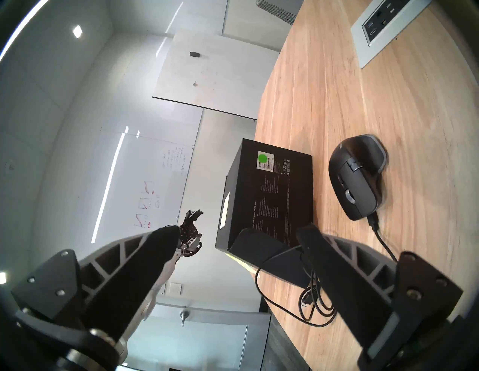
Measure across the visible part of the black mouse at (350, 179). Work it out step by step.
Physical size ≈ 6.7 cm
Endpoints: (332, 186), (383, 167)
Size in the image = √((383 - 332)² + (186 - 167)²) = 54 px
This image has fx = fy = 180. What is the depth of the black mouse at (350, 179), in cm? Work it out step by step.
Distance from the camera = focal length × physical size / size in the image = 180 × 6.7 / 54 = 22.3 cm
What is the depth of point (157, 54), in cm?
250.1
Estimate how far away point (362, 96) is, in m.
0.25
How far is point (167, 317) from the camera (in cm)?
177.1
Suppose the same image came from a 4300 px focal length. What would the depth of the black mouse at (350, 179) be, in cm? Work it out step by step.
Distance from the camera = focal length × physical size / size in the image = 4300 × 6.7 / 54 = 533.5 cm
